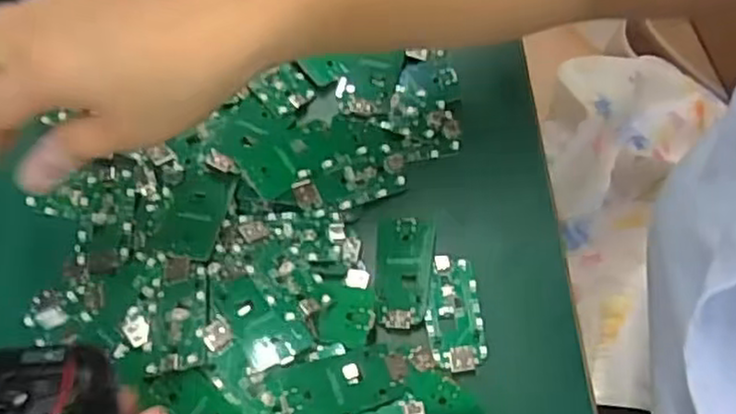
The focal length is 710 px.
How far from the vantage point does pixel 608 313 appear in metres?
0.384

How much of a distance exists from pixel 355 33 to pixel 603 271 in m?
0.195

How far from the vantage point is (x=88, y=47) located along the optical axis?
29.2cm

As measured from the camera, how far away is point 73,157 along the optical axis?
1.080ft

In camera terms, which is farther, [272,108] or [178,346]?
[272,108]

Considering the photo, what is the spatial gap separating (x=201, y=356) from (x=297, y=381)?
0.047 metres

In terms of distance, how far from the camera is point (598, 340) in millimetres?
384

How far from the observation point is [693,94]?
23.20 inches

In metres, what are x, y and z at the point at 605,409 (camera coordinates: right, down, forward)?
(0.127, 0.109, 0.368)

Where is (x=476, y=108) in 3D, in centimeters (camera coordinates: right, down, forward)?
(6.6, -5.9, 43.9)

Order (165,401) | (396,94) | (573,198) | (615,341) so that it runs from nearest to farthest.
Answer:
(165,401), (615,341), (396,94), (573,198)

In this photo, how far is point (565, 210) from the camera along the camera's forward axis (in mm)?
547

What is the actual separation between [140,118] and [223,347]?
11.4 centimetres

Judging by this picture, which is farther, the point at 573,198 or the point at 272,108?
the point at 573,198

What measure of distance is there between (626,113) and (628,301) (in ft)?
0.744

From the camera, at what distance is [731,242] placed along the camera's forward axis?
0.747 feet

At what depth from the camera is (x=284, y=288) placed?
36.9cm

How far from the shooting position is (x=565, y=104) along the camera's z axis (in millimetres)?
594

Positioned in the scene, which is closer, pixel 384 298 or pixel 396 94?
pixel 384 298

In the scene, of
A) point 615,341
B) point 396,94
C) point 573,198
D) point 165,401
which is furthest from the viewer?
point 573,198

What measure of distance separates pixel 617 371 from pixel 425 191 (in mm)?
145

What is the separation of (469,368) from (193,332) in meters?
0.141

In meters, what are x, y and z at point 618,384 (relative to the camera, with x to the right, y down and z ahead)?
(0.133, 0.095, 0.367)
